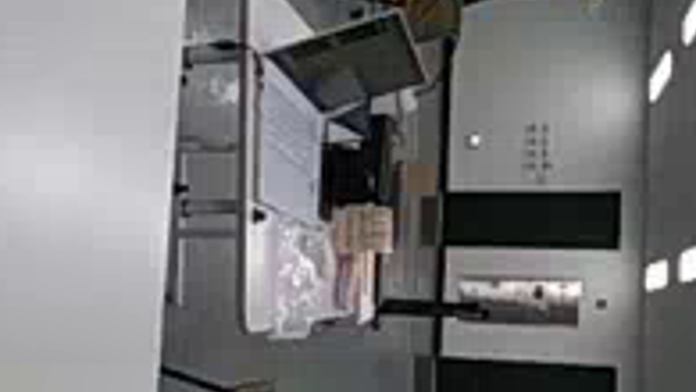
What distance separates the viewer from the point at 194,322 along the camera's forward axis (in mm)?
2972

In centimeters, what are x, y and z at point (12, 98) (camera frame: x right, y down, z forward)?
(-21.1, -6.2, 48.0)

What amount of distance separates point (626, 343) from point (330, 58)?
877.2cm

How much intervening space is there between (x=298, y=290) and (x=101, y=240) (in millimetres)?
888

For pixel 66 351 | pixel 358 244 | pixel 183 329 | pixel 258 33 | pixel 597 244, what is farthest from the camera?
pixel 597 244

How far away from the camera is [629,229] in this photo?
929.5 centimetres

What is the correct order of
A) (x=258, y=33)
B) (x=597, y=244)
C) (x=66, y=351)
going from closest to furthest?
1. (x=66, y=351)
2. (x=258, y=33)
3. (x=597, y=244)

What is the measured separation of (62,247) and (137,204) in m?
0.115

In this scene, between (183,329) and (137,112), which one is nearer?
(137,112)

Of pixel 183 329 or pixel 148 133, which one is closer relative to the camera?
pixel 148 133

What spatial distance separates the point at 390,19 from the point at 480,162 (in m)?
8.519

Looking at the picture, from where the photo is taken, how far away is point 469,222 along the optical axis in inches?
378.76

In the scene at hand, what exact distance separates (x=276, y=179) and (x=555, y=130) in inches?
338.17

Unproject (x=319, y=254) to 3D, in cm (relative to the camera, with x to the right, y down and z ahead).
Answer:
(-6.2, 12.5, 161.3)

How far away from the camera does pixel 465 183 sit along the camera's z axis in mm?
9647

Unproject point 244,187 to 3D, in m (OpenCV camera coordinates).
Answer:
(-0.166, -0.012, 1.229)

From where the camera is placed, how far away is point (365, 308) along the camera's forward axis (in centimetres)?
202.8

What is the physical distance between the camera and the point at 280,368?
4.214m

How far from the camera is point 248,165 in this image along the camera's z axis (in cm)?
123.5

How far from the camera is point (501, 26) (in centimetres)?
971.2

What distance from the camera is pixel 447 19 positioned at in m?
4.764

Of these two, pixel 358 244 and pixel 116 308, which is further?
pixel 358 244

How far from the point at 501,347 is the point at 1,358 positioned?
370.56 inches
